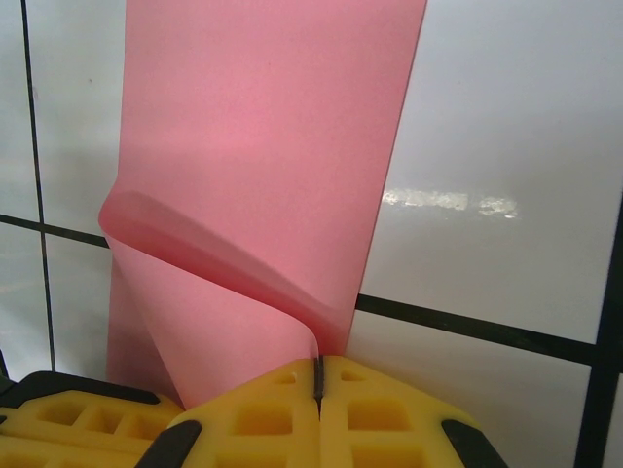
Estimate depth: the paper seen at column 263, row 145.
9.8cm.
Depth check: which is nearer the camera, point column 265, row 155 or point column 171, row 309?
Point column 265, row 155.
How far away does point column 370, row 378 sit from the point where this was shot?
7.8cm.
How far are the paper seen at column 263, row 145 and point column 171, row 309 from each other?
6.3cm.
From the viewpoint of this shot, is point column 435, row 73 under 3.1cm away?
No.
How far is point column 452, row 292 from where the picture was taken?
7.8cm.
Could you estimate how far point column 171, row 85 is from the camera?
11.3cm.
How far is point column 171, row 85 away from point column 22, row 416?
9.9cm.
